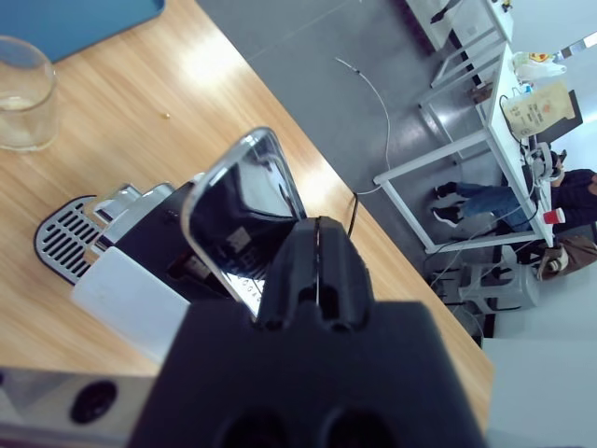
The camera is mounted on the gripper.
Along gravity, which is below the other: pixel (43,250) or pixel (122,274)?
Pixel (43,250).
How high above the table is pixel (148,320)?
198 mm.
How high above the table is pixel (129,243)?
209 mm.
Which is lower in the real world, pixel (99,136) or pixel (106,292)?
Pixel (99,136).
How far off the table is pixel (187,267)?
210 mm.
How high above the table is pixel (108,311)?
191 mm.
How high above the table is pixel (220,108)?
0 mm.
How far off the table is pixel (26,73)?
49 mm.
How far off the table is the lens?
359 mm.
